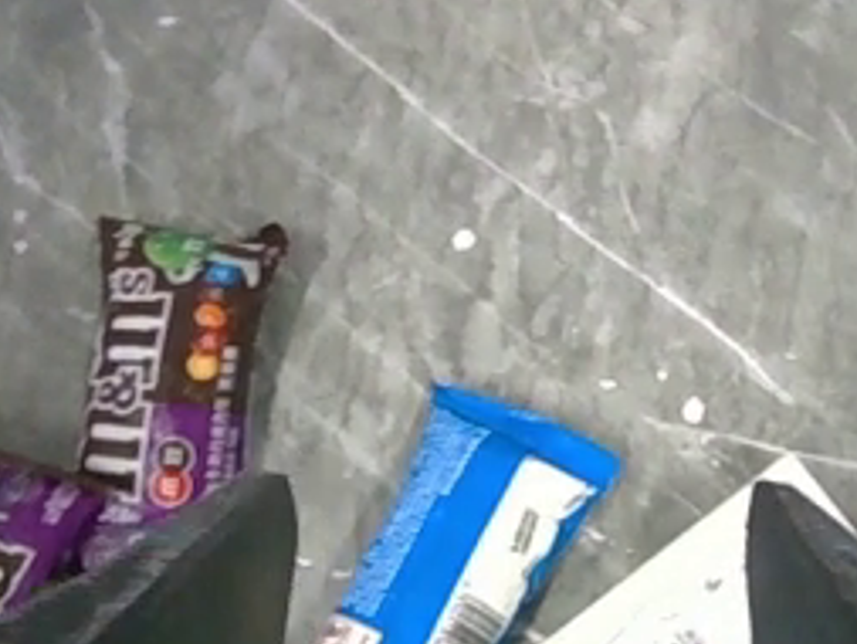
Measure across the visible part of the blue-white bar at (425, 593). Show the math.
True span ~ 4.9 cm
Opposite edges: (359, 563), (513, 634)
Apparent span = sqrt((513 - 359)**2 + (634 - 563)**2) = 170 px
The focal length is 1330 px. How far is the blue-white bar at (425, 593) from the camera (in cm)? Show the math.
Depth = focal length * true span / apparent span = 1330 * 4.9 / 170 = 38.3 cm
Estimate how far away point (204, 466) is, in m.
0.398
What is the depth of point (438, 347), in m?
0.433
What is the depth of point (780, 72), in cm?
46.8
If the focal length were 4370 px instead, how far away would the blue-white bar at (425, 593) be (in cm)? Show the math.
Depth = focal length * true span / apparent span = 4370 * 4.9 / 170 = 126.0 cm
